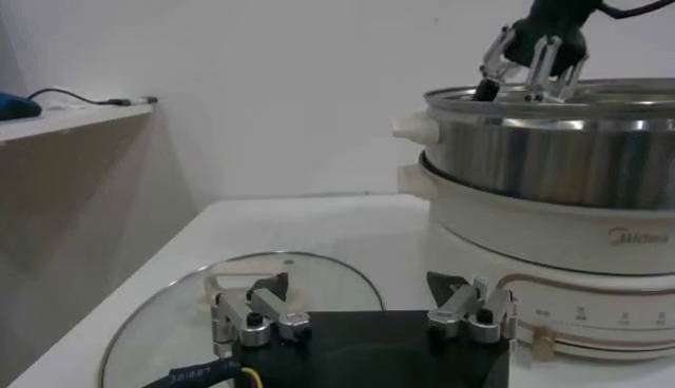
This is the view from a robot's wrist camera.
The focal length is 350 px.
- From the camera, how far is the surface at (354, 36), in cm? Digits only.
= 62.4
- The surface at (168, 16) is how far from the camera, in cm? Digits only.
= 63.2
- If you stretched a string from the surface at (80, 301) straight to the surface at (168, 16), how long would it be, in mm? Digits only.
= 723
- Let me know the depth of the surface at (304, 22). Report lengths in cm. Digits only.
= 62.2
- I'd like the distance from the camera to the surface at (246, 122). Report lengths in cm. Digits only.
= 69.0
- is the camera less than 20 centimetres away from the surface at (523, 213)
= No
